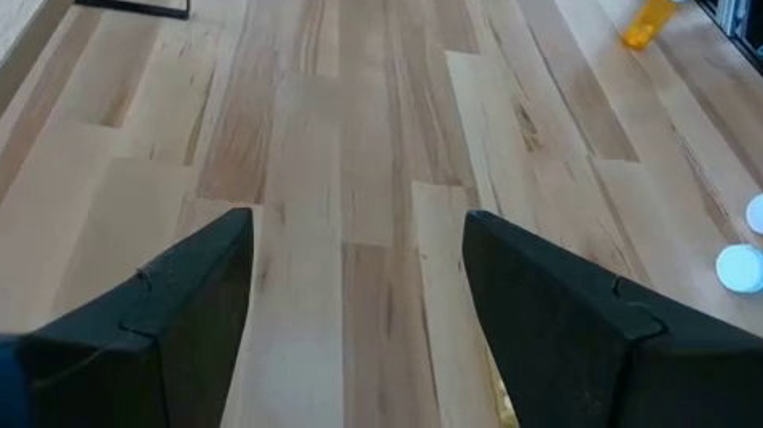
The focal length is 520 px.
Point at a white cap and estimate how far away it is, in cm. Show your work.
Location: (741, 265)
Edges: (742, 245), (742, 291)
Span in pixels = 291 - 245 = 46 px
Real span ≈ 2.6 cm
Depth = focal length * real span / span in pixels = 520 * 2.6 / 46 = 29.4 cm
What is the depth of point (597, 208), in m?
0.328
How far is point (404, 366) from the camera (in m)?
0.240
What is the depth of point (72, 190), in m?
0.275
